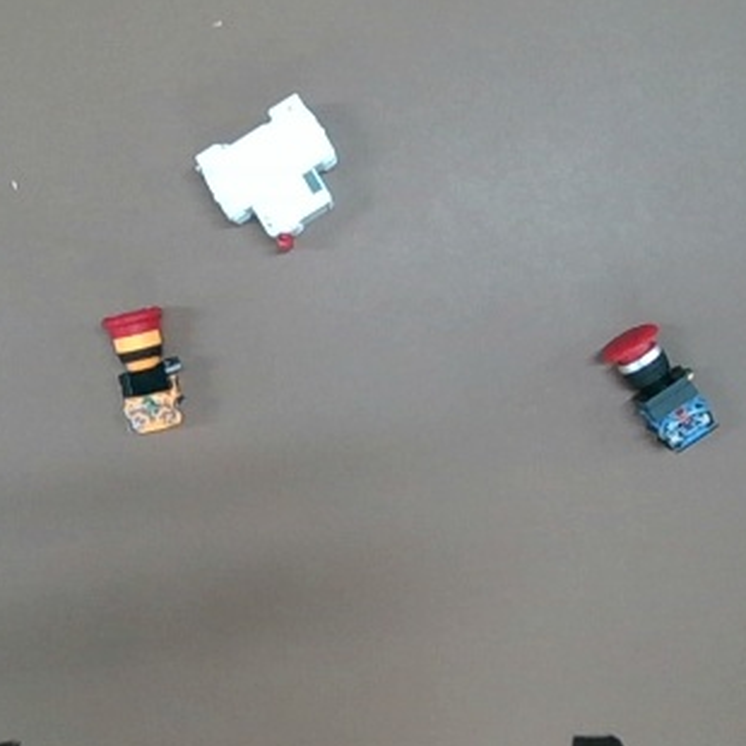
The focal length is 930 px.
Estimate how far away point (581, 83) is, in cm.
58.6
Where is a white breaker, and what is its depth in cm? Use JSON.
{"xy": [263, 169], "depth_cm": 56.5}
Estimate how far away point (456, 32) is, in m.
0.585
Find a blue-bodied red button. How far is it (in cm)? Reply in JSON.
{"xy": [660, 386], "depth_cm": 58.2}
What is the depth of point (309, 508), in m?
0.622
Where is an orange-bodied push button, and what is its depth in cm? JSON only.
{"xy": [143, 369], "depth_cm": 58.7}
